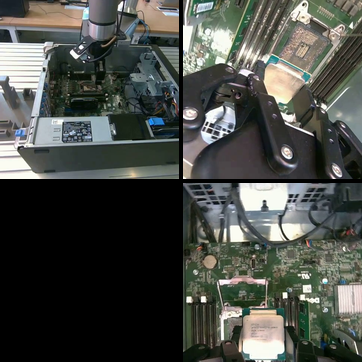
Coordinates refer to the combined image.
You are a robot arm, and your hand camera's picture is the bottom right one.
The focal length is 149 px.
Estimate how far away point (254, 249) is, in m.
0.227
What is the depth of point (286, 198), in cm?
14.6
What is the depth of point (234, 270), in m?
0.226
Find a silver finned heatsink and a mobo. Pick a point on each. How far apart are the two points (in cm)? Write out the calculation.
Silver finned heatsink: pixel (350, 298), depth ≈ 21.4 cm
Mobo: pixel (305, 261), depth ≈ 22.1 cm
Difference across the image ≈ 8.4 cm
Depth difference = 22.1 - 21.4 = 0.7 cm
Straight-line distance = √(difference across the image² + depth difference²) = √(8.4² + 0.7²) = 8.4 cm
